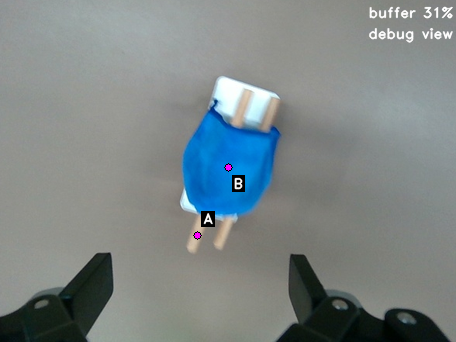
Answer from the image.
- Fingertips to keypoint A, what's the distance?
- 26.9 cm
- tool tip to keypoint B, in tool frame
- right: 2.2 cm, up: 3.0 cm, forward: 24.2 cm
